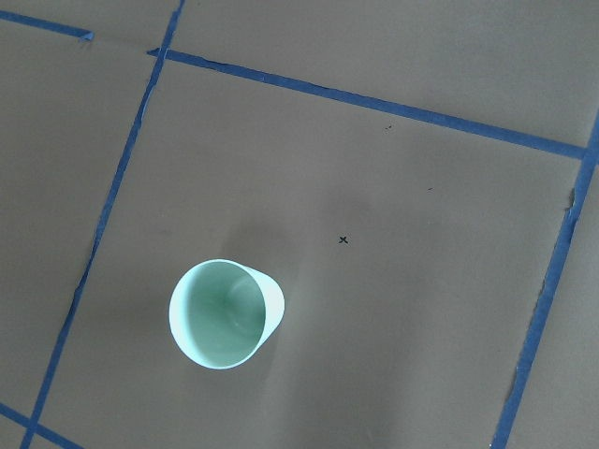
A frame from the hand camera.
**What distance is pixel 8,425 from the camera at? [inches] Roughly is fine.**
17 inches from the camera.

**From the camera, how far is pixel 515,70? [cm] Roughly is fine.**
It's 36 centimeters away.

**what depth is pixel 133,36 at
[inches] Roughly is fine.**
Somewhere near 18 inches.

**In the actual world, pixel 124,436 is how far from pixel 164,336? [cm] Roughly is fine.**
Roughly 10 centimeters in a straight line.

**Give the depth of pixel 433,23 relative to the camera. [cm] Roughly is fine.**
Around 38 centimeters.

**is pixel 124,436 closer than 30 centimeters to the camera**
No

